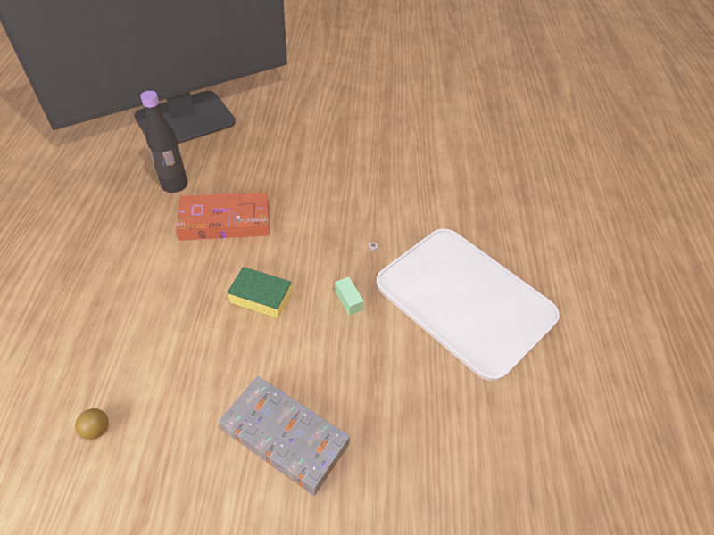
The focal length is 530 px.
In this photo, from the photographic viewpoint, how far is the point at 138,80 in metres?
1.219

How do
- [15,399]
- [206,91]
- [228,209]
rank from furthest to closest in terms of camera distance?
[206,91] → [228,209] → [15,399]

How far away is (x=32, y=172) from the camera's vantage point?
121.2cm

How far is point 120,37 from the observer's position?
113.4cm

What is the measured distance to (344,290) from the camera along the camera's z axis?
1009mm

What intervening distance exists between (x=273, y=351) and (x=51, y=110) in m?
0.745

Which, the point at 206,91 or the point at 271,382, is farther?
the point at 206,91

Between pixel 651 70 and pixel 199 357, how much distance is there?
5.140 ft

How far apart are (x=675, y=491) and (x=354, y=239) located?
0.718 meters

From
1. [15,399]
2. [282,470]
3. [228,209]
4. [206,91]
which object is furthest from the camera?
[206,91]

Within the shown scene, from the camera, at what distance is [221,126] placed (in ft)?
4.385

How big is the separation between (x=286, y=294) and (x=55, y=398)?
0.422m

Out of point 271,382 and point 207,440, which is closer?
point 207,440

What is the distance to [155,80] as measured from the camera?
4.072ft

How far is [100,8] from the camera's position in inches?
42.27

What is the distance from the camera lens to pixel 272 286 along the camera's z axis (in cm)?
100.1

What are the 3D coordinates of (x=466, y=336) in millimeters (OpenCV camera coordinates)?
(204, 129, 992)

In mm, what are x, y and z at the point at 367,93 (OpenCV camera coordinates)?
(29, -486, 1477)

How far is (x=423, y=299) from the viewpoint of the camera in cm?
104.1

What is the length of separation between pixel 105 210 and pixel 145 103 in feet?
0.870

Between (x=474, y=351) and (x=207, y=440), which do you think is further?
(x=474, y=351)

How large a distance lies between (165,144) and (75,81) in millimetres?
264

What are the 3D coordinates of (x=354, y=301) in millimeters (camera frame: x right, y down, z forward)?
(-4, 64, 994)
